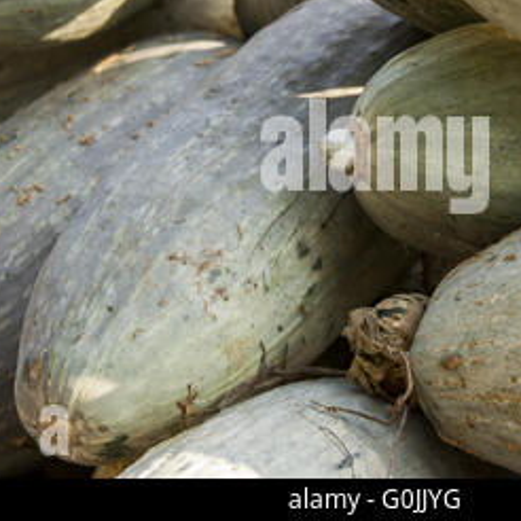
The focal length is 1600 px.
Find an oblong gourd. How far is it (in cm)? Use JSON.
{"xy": [210, 246], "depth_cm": 104.5}
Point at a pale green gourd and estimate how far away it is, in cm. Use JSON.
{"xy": [519, 140], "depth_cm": 98.4}
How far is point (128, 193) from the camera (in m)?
1.093
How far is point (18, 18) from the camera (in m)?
1.220
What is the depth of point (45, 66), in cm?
136.0
